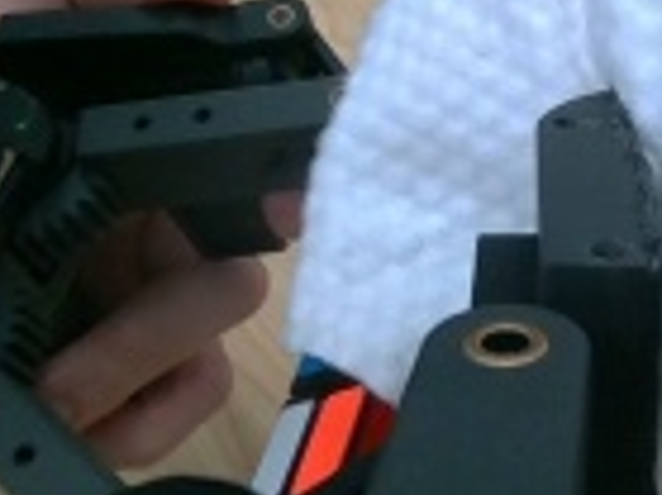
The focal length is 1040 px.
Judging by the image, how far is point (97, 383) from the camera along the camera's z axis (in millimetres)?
212

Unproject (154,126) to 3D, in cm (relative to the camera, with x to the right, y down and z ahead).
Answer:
(-2.8, -2.1, 18.3)

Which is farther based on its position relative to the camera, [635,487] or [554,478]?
[635,487]

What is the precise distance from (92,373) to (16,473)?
0.053 metres

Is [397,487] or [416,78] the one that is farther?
[416,78]

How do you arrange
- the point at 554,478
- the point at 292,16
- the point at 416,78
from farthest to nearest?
the point at 292,16 → the point at 416,78 → the point at 554,478

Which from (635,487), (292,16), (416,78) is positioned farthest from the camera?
(292,16)

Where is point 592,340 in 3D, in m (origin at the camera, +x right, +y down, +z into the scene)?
(0.019, 0.007, 0.075)

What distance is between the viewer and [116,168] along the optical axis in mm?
185

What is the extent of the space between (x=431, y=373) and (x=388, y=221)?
5.1cm

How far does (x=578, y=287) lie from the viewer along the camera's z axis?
74 millimetres

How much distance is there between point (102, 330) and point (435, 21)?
4.73 inches

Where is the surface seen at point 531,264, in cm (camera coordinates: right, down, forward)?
(1.6, 0.1, 8.3)

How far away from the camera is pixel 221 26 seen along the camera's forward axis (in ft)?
0.618

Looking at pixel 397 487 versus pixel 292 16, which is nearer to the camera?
pixel 397 487

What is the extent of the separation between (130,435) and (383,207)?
0.127 metres

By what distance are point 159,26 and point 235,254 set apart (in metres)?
0.055

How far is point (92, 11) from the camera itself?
191 mm

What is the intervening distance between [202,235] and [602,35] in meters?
0.130

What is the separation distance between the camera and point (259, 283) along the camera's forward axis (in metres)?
0.229

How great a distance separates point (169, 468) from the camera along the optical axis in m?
0.332

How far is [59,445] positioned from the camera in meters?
0.160

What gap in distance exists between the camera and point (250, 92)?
183 mm
